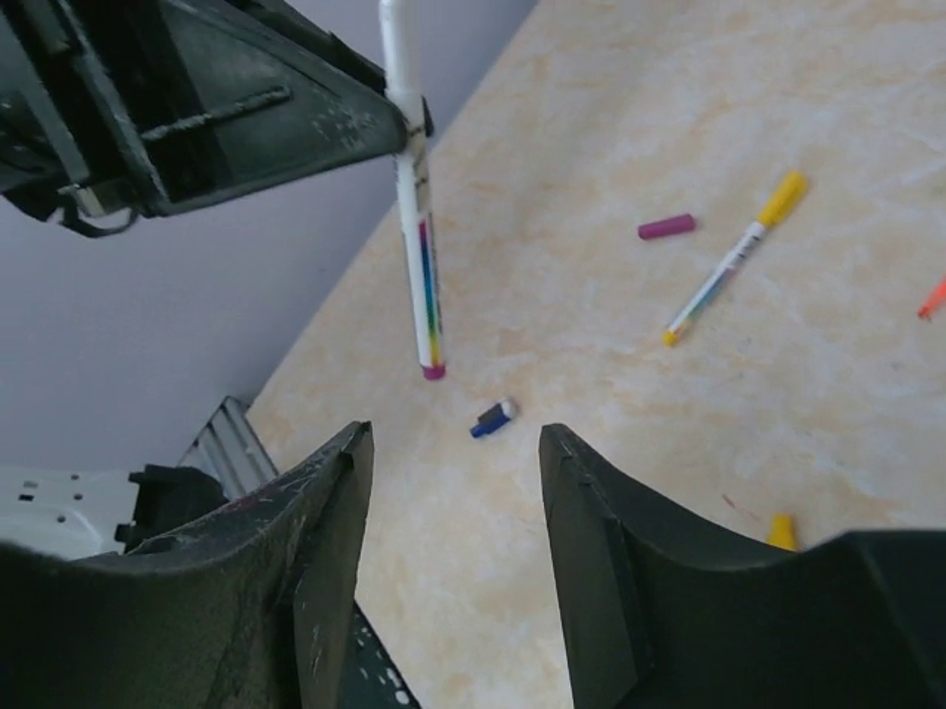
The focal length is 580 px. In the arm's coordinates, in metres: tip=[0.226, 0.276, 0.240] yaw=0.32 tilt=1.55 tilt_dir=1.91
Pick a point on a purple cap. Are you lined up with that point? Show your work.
Purple cap: at (677, 225)
Where the gripper would land if lowered vertically: (730, 621)
Gap right in the image: about 0.041 m (as if seen from straight overhead; perspective puts the point's pixel left of the landing spot)
Gap up in the image: about 0.263 m
Image right, in the arm's axes = (cos(yaw), sin(yaw)) = (cos(0.32), sin(0.32)) = (0.949, 0.315)
Image up, in the arm's axes = (-sin(yaw), cos(yaw)) = (-0.315, 0.949)
Move = gap right * image right + gap up * image up = 0.041 * (0.949, 0.315) + 0.263 * (-0.315, 0.949) = (-0.044, 0.263) m
Target = tip + move = (0.226, 0.276) + (-0.044, 0.263) = (0.182, 0.539) m
Length of the move = sqrt((-0.044)^2 + 0.263^2) = 0.267 m
Lined up (within 0.02 m)? 0.267 >= 0.02, so no
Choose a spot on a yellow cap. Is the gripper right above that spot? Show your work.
Yellow cap: at (793, 188)
Where the gripper would land if lowered vertically: (730, 621)
Gap right in the image: about 0.116 m
Gap up in the image: about 0.244 m
Image right, in the arm's axes = (cos(yaw), sin(yaw)) = (cos(0.32), sin(0.32)) = (0.949, 0.315)
Image up, in the arm's axes = (-sin(yaw), cos(yaw)) = (-0.315, 0.949)
Move = gap right * image right + gap up * image up = 0.116 * (0.949, 0.315) + 0.244 * (-0.315, 0.949) = (0.033, 0.268) m
Target = tip + move = (0.226, 0.276) + (0.033, 0.268) = (0.259, 0.544) m
Length of the move = sqrt(0.033^2 + 0.268^2) = 0.270 m
Lined up (within 0.02 m)? 0.270 >= 0.02, so no
